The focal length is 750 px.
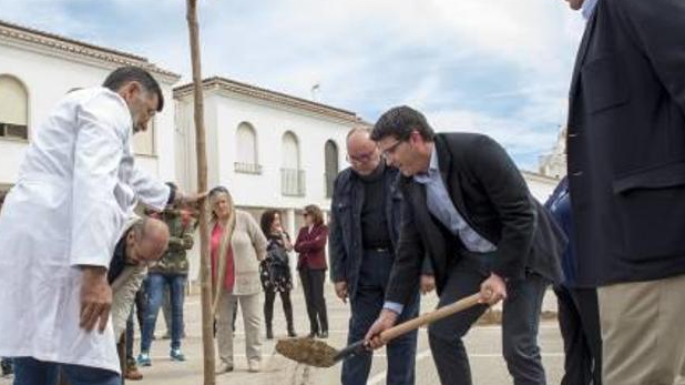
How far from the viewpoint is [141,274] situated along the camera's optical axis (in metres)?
4.73

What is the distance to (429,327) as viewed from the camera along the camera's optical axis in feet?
13.6

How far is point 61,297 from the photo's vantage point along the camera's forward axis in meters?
2.88

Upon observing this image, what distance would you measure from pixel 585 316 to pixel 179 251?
502 cm

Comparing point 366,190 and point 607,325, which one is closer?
point 607,325

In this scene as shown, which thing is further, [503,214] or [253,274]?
[253,274]

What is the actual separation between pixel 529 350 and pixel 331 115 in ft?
110

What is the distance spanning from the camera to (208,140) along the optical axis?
30.1 metres

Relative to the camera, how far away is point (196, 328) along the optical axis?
1374cm

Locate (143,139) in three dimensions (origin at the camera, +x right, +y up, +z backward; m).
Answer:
(-7.21, 1.93, -27.10)

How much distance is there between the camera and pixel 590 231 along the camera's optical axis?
2340 millimetres

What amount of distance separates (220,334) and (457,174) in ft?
15.0

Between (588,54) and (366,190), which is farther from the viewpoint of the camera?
(366,190)

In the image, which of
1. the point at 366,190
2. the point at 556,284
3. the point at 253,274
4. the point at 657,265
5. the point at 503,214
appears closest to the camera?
the point at 657,265

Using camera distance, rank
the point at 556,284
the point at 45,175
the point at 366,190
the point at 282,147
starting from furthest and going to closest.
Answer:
the point at 282,147 > the point at 366,190 > the point at 556,284 > the point at 45,175

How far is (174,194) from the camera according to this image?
158 inches

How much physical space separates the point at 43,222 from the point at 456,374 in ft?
7.45

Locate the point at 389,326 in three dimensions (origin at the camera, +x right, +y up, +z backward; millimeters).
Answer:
(260, -745, -4162)

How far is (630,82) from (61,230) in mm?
2123

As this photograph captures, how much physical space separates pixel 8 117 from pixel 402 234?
21565 millimetres

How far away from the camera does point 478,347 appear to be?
348 inches

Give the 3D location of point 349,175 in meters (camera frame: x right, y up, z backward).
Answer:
(0.05, 0.13, -5.75)

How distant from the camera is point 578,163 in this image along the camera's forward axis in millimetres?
2435
